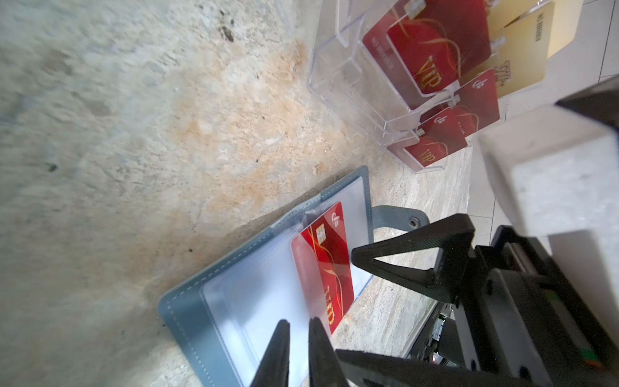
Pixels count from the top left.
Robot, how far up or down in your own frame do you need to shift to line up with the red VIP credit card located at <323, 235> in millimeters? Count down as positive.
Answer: -6
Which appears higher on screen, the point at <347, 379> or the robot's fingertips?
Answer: the robot's fingertips
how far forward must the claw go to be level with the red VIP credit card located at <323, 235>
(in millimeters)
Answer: 59
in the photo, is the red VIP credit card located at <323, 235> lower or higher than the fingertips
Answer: higher
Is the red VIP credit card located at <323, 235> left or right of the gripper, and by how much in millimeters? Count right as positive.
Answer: +18
